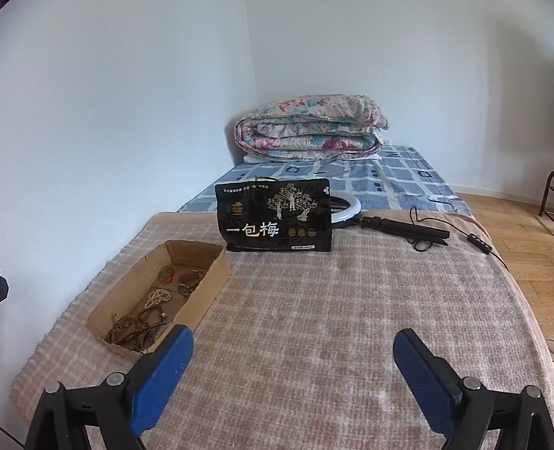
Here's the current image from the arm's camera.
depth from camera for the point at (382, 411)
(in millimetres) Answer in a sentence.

In camera coordinates, the point at (382, 411) has a depth of 215mm.

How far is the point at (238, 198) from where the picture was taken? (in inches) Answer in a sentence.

In this image, the depth of the point at (238, 198) is roughly 20.5in.

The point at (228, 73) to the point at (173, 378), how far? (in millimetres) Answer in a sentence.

The real-world distance between the point at (228, 73) and the point at (173, 378) is approximately 1449mm.

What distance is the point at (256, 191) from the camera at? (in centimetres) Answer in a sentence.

Seen from the camera, the point at (256, 191) lies at a depth of 50.9cm.

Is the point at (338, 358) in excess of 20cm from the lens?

yes

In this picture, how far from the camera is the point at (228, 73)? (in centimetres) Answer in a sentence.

The z-distance from the camera to the point at (228, 73) is 120.1cm.

